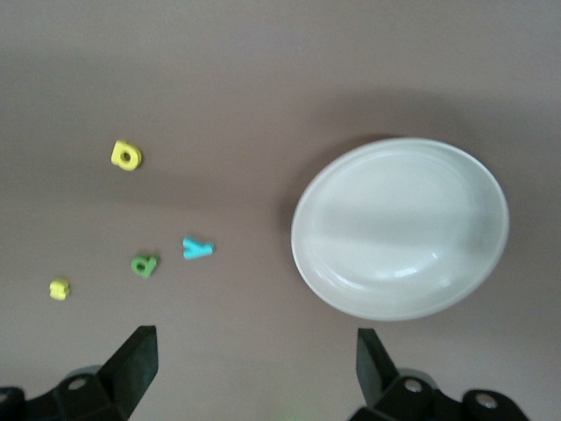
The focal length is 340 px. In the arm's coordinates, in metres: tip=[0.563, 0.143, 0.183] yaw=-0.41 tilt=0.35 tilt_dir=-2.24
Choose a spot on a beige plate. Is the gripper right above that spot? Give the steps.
Beige plate: at (401, 226)
Going straight down, the gripper lands at: (287, 188)
Offset right in the picture ≈ 0.114 m
Offset up in the picture ≈ -0.037 m
Picture right, in the arm's axes = (cos(yaw), sin(yaw)) = (cos(-0.41), sin(-0.41)) = (0.917, -0.399)
Picture up, in the arm's axes = (-sin(yaw), cos(yaw)) = (0.399, 0.917)
Move = offset right * picture right + offset up * picture up = 0.114 * (0.917, -0.399) + (-0.037) * (0.399, 0.917) = (0.090, -0.079) m
New position = tip + move = (0.563, 0.143) + (0.090, -0.079) = (0.653, 0.064) m
Distance to move = sqrt(0.090^2 + (-0.079)^2) = 0.120 m
Lined up (within 0.02 m)? 0.120 >= 0.02, so no
